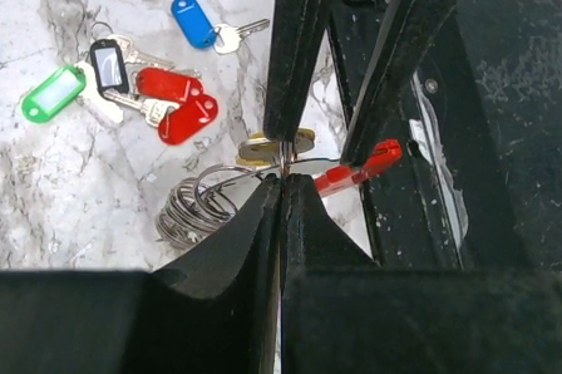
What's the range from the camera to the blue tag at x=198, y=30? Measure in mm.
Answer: 379 mm
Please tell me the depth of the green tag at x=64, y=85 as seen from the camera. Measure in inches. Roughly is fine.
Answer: 13 in
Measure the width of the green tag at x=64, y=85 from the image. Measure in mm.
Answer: 22 mm
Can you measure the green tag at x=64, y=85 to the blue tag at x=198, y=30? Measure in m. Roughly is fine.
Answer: 0.10 m
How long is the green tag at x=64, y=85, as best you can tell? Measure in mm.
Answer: 48 mm
